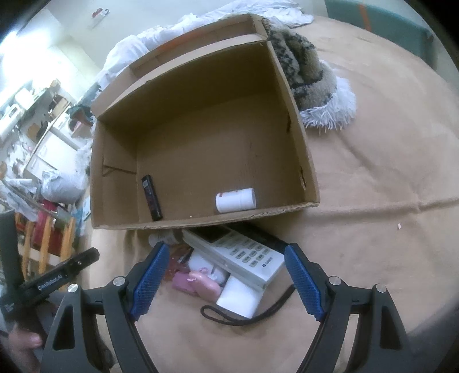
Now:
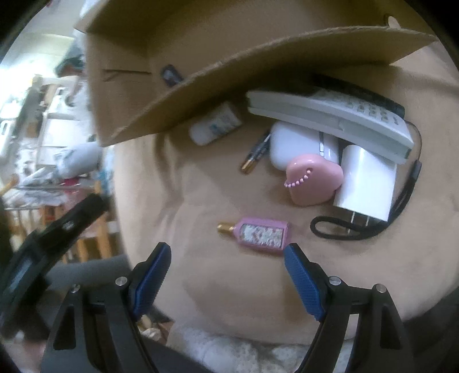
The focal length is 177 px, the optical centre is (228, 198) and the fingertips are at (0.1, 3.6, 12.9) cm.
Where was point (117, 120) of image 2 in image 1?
[106, 217]
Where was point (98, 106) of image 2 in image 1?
[95, 197]
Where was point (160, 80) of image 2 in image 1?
[140, 187]
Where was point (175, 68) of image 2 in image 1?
[152, 180]
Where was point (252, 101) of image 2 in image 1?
[184, 235]
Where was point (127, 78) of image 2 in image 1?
[119, 175]
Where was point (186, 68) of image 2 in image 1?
[159, 185]
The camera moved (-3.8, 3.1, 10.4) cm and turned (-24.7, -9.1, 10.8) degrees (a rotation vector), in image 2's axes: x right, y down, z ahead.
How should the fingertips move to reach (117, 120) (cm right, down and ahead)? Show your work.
Match in image 1: (106, 217)
Lens distortion: too large to triangulate
Depth by eye ≈ 14.8 cm
Right of the camera ≈ -11.8 cm
Down from the camera ≈ -8.3 cm
Offset = (right, down, depth) - fingertips = (-11.8, -8.3, 14.8) - (0.1, 3.6, 12.9) = (-11.9, -11.9, 1.9) cm
Between the fingers? no
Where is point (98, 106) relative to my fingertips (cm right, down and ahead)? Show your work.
Match in image 1: (95, 197)
Lens distortion: too large to triangulate
Depth by eye ≈ 12.7 cm
Right of the camera ≈ -13.4 cm
Down from the camera ≈ -9.6 cm
Offset = (right, down, depth) - fingertips = (-13.4, -9.6, 12.7) - (0.1, 3.6, 12.9) = (-13.5, -13.2, -0.2) cm
Between the fingers? no
